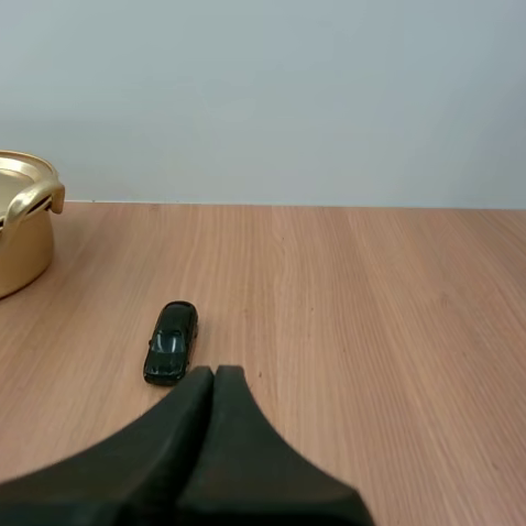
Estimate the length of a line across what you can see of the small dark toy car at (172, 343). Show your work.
Real size: about 2.8 cm
Opposite edges: (150, 338), (191, 348)
Size in the image = sqrt((191 - 150)^2 + (348 - 338)^2) = 42 px
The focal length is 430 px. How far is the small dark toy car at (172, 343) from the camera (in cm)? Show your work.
Depth = focal length * real size / size in the image = 430 * 2.8 / 42 = 28.7 cm
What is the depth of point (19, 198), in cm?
28.6
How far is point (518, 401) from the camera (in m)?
0.269
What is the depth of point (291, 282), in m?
0.364
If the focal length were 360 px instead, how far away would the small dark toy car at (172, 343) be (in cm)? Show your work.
Depth = focal length * real size / size in the image = 360 * 2.8 / 42 = 24.0 cm
